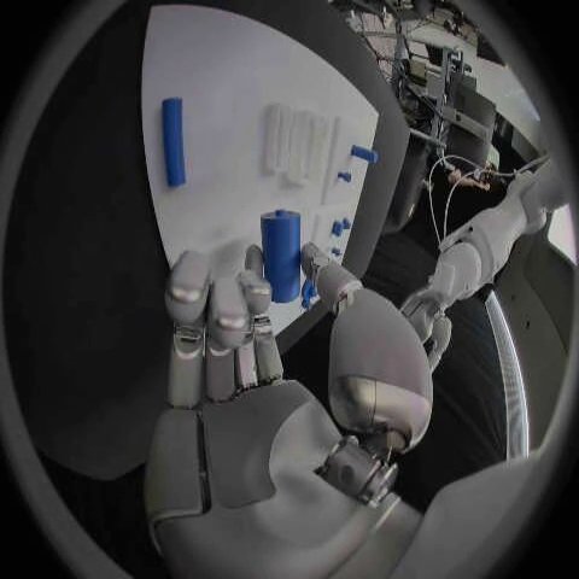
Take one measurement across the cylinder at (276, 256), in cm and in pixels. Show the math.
Actual span ≈ 3.0 cm
Edges: (263, 256), (299, 256)
Span in the image = 299 - 263 = 36 px
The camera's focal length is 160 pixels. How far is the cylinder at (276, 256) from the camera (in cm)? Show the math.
Depth = focal length * actual span / span in the image = 160 * 3.0 / 36 = 13.3 cm
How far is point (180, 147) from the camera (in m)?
0.079
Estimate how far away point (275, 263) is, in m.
0.133
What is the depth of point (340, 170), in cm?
22.4
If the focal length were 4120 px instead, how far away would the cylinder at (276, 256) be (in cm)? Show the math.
Depth = focal length * actual span / span in the image = 4120 * 3.0 / 36 = 343.3 cm
